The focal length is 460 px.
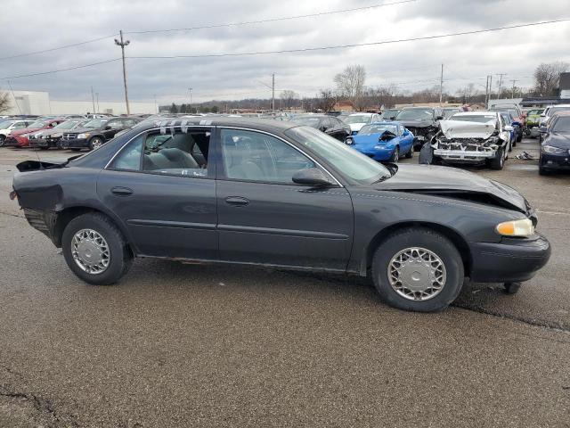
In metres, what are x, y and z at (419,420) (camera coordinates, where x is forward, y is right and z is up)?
(2.48, 0.73, -1.12)

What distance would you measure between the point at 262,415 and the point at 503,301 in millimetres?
2474

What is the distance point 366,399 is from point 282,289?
1764 millimetres

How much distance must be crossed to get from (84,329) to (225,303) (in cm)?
115

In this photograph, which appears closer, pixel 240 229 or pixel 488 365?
pixel 488 365

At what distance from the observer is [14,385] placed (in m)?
2.86

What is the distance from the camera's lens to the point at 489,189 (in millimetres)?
3883

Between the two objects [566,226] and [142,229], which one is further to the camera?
[566,226]

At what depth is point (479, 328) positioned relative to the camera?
3482mm

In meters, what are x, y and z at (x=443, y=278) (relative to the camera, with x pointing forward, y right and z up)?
(3.64, 1.26, -0.52)

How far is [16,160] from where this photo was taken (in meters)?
18.2

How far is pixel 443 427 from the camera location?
2420 millimetres

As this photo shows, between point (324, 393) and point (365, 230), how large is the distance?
1400 mm

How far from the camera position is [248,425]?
2463 millimetres

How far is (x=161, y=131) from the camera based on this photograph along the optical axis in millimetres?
4309

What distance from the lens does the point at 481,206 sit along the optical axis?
3.59m

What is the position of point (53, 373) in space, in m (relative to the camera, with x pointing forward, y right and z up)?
(2.99, -1.52, -1.04)

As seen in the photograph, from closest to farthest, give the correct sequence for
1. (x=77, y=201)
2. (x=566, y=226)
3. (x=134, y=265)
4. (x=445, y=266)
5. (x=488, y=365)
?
(x=488, y=365), (x=445, y=266), (x=77, y=201), (x=134, y=265), (x=566, y=226)

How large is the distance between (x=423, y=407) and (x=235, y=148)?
257cm

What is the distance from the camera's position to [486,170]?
41.5ft

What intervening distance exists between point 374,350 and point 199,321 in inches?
55.9

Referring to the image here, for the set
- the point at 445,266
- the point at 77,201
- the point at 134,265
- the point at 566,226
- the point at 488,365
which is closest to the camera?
the point at 488,365

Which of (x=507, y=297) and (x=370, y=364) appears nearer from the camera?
(x=370, y=364)
